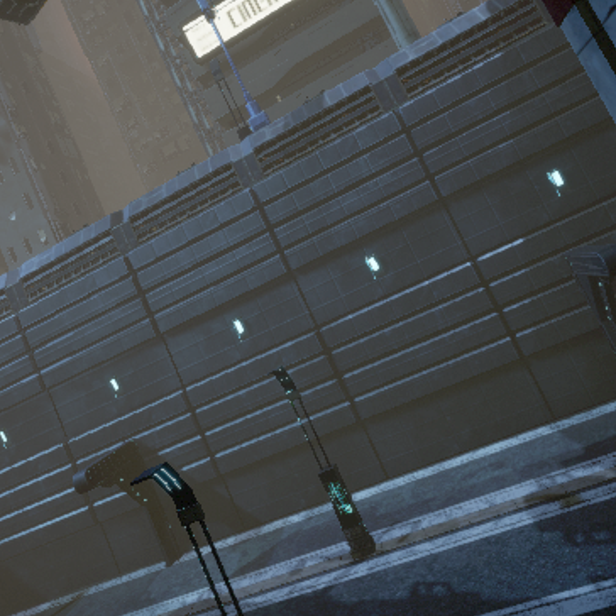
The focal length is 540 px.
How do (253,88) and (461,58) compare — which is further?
(253,88)

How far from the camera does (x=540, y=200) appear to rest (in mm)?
18851

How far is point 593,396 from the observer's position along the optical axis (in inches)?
755

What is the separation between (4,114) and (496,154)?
3663 centimetres

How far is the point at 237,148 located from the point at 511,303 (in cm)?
1183

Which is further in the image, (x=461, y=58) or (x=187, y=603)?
(x=461, y=58)

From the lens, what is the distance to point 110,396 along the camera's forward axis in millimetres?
22448

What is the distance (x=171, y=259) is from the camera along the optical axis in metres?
21.2

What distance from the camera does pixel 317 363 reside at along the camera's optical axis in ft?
67.3

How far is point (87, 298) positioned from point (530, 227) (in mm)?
17349

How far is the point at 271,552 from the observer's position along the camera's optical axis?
18818mm

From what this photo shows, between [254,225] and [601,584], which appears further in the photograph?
[254,225]

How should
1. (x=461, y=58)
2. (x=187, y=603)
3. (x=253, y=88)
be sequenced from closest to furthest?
(x=187, y=603)
(x=461, y=58)
(x=253, y=88)

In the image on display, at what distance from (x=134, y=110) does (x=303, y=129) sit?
4957 cm

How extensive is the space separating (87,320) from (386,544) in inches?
563

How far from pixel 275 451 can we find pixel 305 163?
35.8 feet

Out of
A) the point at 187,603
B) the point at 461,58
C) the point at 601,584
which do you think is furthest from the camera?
the point at 461,58

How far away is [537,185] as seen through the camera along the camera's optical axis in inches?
741

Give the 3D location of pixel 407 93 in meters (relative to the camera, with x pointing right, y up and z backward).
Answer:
(3.51, 7.84, -19.46)

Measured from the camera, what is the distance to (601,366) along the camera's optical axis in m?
19.1

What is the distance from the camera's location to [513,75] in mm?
18597

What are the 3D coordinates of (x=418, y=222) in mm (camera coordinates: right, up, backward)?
(3848, 3144, -19607)

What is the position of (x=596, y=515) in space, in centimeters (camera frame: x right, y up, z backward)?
(631, -451, -1331)
